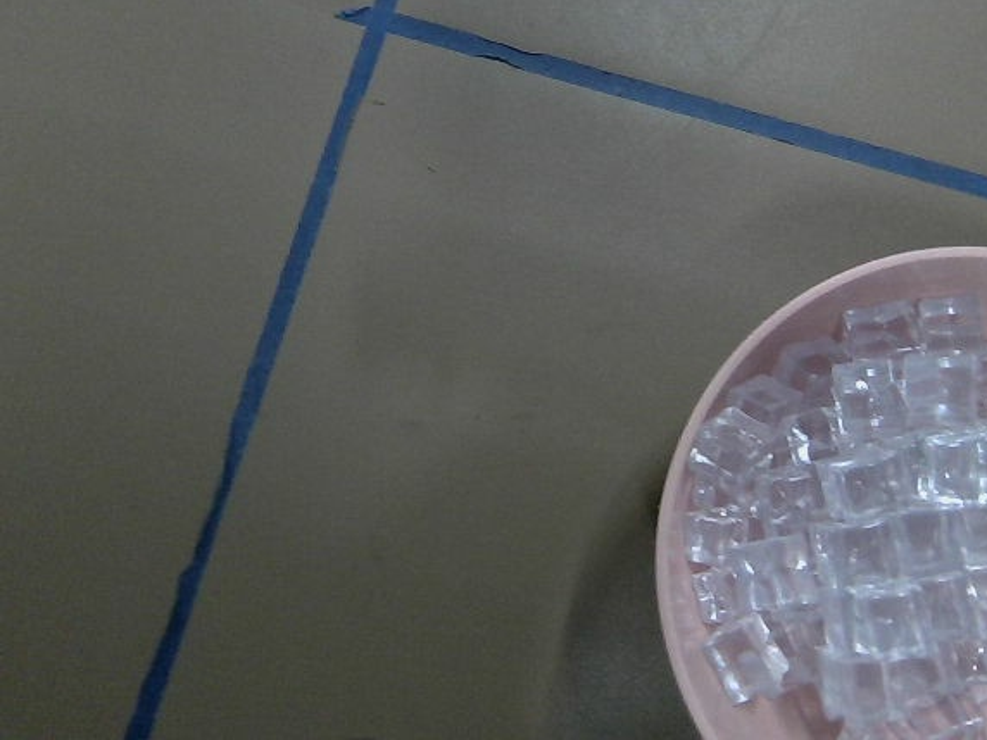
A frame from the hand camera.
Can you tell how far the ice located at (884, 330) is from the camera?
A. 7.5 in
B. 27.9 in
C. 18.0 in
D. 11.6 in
D. 11.6 in
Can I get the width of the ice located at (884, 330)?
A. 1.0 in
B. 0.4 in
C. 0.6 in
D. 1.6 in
A. 1.0 in
